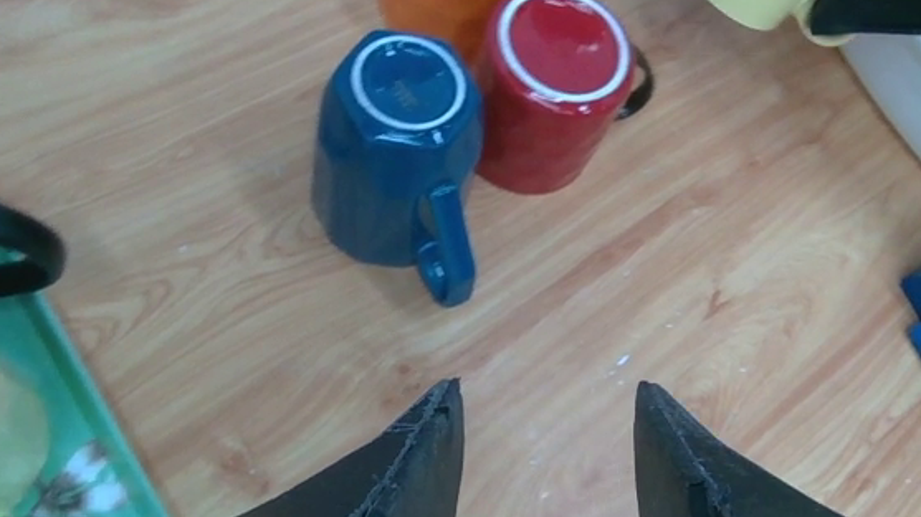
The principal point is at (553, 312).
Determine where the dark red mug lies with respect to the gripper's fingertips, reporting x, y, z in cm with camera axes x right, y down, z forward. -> (0.4, -14.5, 21.3)
